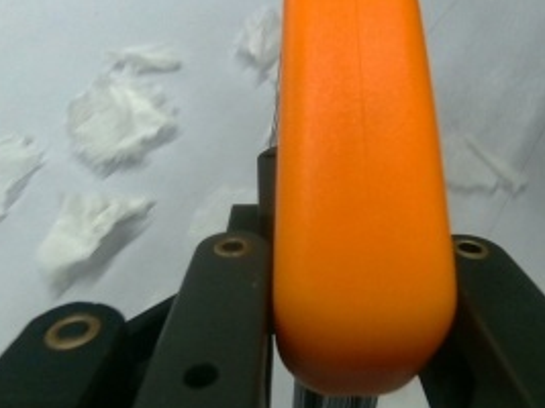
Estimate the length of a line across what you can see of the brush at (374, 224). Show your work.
Actual size ~ 2.9 cm
Edges: (274, 224), (448, 224)
Apparent size = 448 - 274 = 174 px
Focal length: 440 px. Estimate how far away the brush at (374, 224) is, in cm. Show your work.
Depth = focal length * actual size / apparent size = 440 * 2.9 / 174 = 7.3 cm
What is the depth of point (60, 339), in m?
0.063
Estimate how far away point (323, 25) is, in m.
0.086
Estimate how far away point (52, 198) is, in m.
0.218
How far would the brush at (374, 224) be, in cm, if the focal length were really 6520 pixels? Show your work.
Depth = focal length * actual size / apparent size = 6520 * 2.9 / 174 = 108.7 cm
